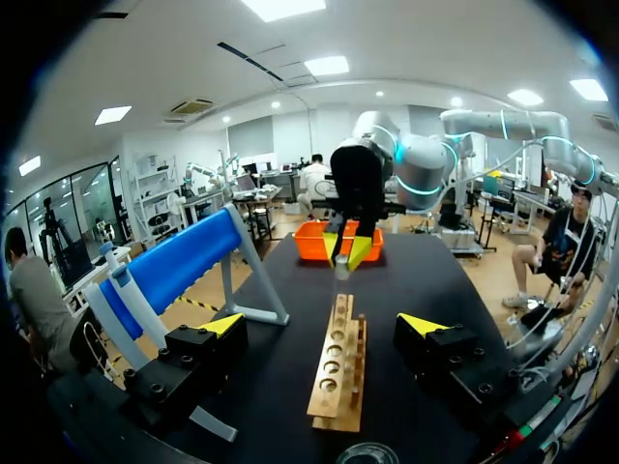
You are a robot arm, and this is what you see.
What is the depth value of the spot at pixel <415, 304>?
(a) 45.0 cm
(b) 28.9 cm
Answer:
a
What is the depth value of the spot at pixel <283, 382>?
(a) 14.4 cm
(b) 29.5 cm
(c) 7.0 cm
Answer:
b
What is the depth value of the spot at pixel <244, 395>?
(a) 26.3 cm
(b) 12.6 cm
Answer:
a
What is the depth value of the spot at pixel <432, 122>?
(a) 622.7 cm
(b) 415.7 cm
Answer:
b
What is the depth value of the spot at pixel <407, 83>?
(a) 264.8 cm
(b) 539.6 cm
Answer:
a
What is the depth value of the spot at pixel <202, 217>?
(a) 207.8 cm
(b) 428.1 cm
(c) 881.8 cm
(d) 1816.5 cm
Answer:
b
